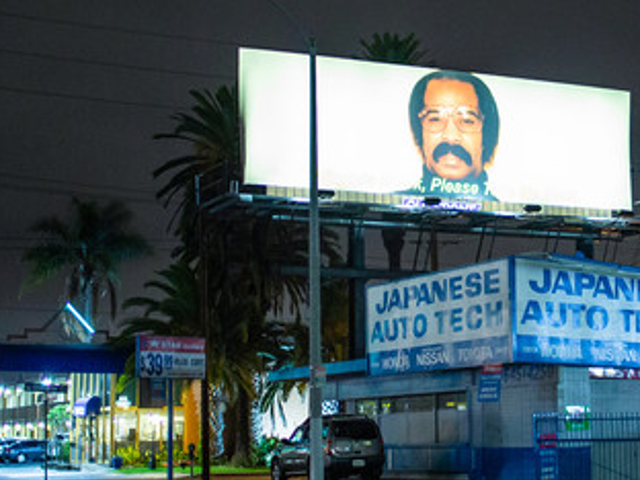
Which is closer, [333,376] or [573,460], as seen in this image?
[573,460]

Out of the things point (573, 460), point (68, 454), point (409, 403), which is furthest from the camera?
point (68, 454)

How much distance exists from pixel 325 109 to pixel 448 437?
11.9 m

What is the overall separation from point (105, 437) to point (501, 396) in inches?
1555

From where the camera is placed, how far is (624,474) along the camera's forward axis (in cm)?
3297

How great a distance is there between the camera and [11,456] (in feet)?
233

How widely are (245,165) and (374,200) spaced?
460 cm

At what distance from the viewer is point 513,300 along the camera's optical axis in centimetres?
3407

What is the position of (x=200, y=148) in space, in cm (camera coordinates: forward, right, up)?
(5672, -508, 391)

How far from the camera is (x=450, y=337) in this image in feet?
121

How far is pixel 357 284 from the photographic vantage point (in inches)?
1896

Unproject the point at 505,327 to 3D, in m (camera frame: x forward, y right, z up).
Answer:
(34.19, 4.87, -2.30)

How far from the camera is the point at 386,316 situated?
4020 centimetres

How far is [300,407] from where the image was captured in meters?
61.1

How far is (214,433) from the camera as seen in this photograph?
196ft

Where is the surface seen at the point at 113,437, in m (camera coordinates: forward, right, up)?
(67.56, -10.20, -9.88)

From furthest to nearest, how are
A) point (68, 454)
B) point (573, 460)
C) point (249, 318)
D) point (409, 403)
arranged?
point (68, 454) > point (249, 318) > point (409, 403) > point (573, 460)

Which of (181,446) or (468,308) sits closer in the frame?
(468,308)

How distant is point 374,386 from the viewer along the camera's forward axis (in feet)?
136

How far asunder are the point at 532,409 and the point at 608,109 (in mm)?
15571

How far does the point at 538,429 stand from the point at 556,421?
19.5 inches

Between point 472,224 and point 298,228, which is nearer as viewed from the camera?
point 472,224

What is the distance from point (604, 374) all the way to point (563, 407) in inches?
81.3
